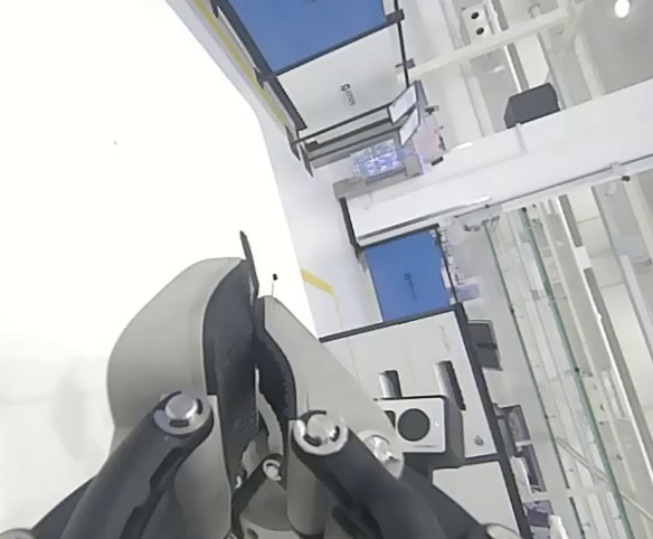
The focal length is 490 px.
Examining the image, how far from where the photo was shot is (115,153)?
12.22 inches

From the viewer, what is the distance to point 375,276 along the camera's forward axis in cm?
386.0

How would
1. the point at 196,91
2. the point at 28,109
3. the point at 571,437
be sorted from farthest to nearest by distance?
the point at 571,437 → the point at 196,91 → the point at 28,109

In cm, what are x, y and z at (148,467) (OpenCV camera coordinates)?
(-3.0, 3.3, 7.8)

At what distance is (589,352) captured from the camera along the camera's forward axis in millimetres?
4571

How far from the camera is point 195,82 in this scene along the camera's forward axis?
49.7 centimetres

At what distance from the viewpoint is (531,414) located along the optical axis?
4613 millimetres

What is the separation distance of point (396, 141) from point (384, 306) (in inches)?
47.67

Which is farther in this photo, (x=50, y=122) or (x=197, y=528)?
(x=50, y=122)

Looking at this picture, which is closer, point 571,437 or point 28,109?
point 28,109

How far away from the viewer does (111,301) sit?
26.6 centimetres

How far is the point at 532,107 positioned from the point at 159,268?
3863 millimetres

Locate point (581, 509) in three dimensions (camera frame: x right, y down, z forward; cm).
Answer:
(205.5, 201.8, 451.2)

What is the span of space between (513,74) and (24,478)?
15.610ft

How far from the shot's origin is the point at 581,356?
180.77 inches

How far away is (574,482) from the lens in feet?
14.92

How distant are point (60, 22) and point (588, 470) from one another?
16.977 ft

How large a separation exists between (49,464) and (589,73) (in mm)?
4678

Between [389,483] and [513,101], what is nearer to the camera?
[389,483]

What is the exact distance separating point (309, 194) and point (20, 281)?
294.7 cm

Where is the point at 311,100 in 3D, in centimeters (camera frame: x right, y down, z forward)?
(-12.3, -96.7, 291.3)

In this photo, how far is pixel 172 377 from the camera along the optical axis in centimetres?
9.6

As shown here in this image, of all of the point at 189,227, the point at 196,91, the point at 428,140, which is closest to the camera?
the point at 189,227
